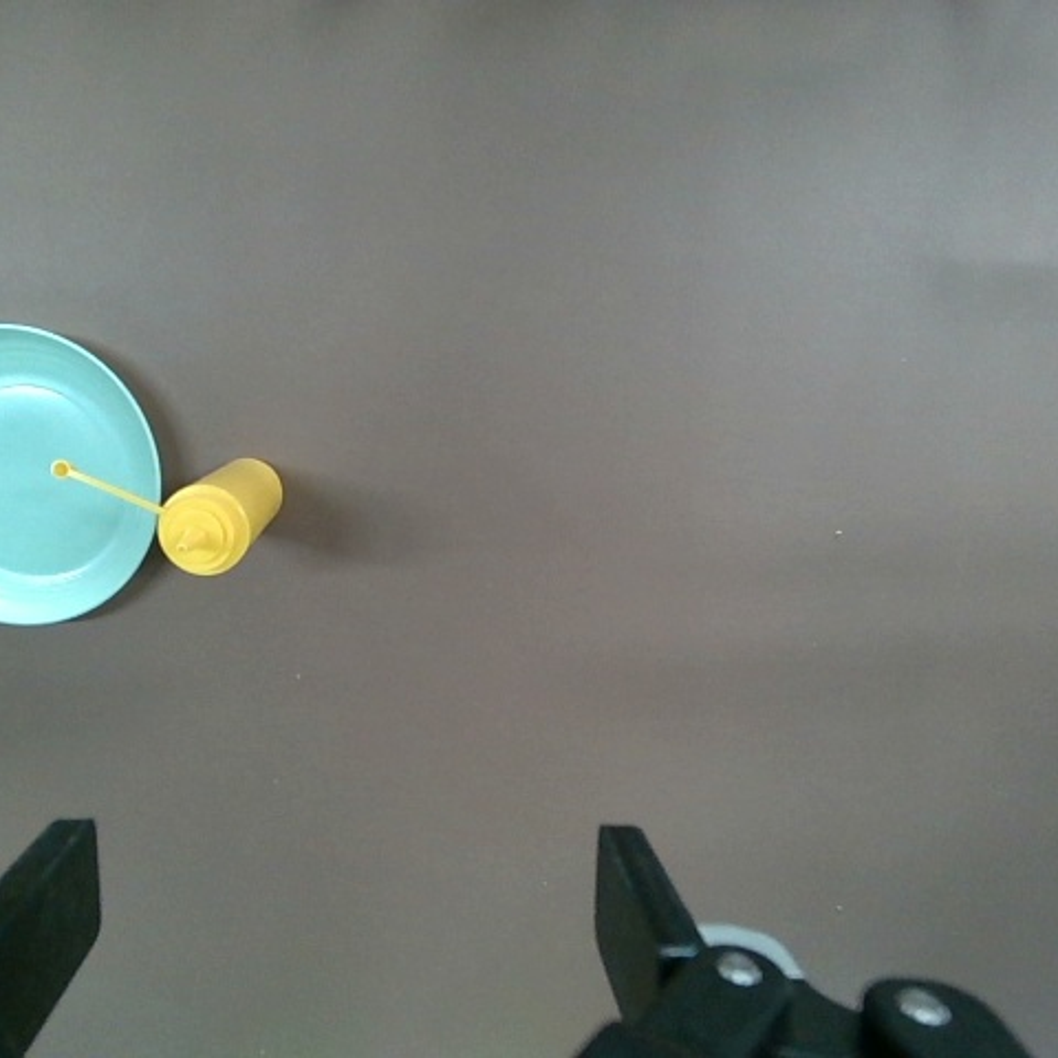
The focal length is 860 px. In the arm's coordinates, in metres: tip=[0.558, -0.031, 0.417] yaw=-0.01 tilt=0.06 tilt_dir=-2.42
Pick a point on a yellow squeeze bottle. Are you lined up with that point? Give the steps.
Yellow squeeze bottle: at (217, 516)
Spot straight below the gripper: (418, 523)
Gap right in the picture ~ -0.097 m
Gap up in the picture ~ 0.026 m
Picture right, in the arm's axes = (cos(yaw), sin(yaw)) = (cos(-0.01), sin(-0.01)) = (1.000, -0.010)
Picture up, in the arm's axes = (-sin(yaw), cos(yaw)) = (0.010, 1.000)
Move = gap right * picture right + gap up * picture up = -0.097 * (1.000, -0.010) + 0.026 * (0.010, 1.000) = (-0.097, 0.027) m
Target = tip + move = (0.558, -0.031) + (-0.097, 0.027) = (0.461, -0.004) m
Distance to move = sqrt((-0.097)**2 + 0.027**2) = 0.101 m
Lined up (within 0.02 m)? 0.101 >= 0.02, so no
